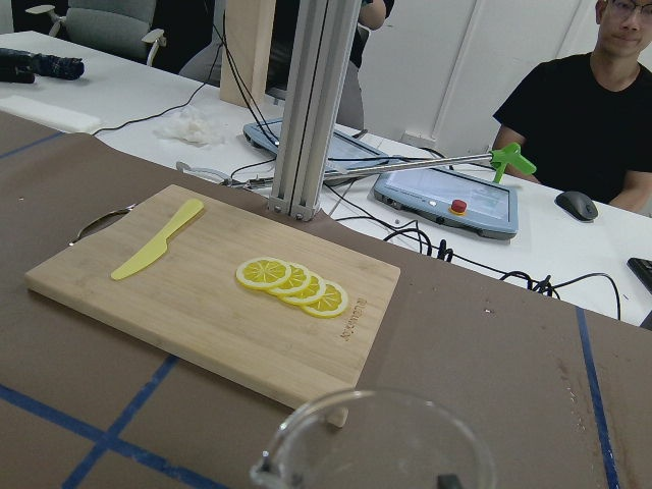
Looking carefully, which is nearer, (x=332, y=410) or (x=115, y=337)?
(x=332, y=410)

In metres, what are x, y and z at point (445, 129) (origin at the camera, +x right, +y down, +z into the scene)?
(0.622, -0.593, 2.473)

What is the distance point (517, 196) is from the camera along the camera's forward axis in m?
1.054

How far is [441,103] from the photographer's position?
241.0 cm

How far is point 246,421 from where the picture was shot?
0.388 m

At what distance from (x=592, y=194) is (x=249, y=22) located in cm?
115.1

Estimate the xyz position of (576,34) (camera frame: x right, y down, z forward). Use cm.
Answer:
(110.3, -92.6, 208.1)

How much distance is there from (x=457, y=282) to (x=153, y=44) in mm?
2233

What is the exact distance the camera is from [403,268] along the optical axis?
61.3 cm

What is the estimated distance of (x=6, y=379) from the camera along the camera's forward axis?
377 mm

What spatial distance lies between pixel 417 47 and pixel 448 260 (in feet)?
6.183

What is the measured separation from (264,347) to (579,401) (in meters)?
0.323

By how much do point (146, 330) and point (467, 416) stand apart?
0.998 feet

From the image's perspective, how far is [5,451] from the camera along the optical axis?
13.05 inches

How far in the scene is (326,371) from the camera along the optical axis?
0.426m

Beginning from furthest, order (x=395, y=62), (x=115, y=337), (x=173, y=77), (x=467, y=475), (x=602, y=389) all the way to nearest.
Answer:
(x=395, y=62) → (x=173, y=77) → (x=602, y=389) → (x=115, y=337) → (x=467, y=475)

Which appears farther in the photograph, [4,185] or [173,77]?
[173,77]

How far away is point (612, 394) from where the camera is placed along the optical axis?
495 mm

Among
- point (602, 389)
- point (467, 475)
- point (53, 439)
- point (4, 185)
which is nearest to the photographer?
point (53, 439)

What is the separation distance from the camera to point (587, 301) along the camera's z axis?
2.684 ft

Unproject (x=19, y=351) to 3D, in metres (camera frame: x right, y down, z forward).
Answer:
(-0.262, 0.093, 0.401)

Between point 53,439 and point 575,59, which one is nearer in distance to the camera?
point 53,439

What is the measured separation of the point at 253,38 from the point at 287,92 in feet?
2.401
